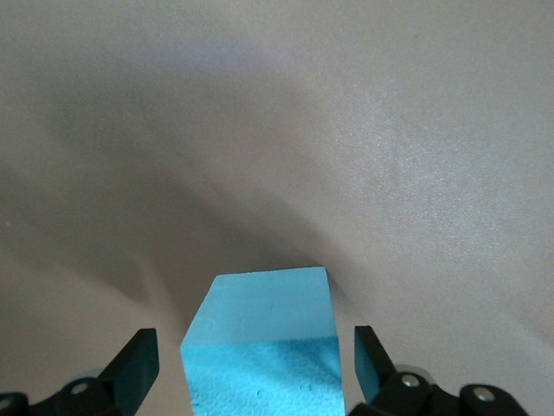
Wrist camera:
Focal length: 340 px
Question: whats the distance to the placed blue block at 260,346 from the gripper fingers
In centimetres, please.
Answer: 4.5 cm from the fingertips.

